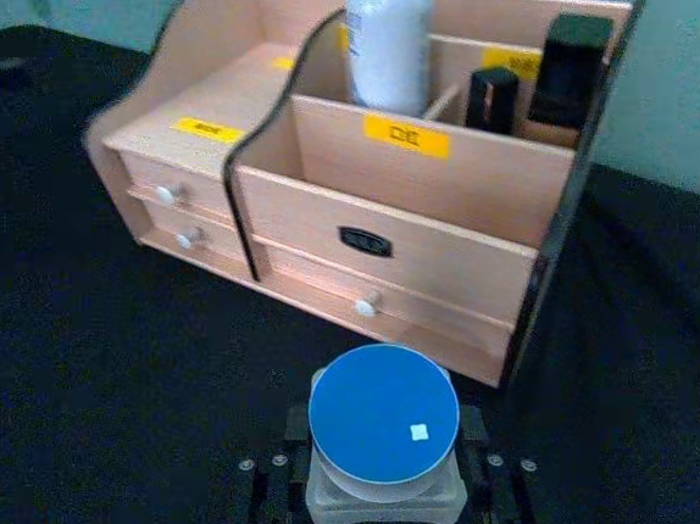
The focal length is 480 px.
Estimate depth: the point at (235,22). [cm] 37.1
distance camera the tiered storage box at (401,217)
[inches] 8.6
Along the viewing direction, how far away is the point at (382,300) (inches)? 10.7
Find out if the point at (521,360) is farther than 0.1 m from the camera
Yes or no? Yes.
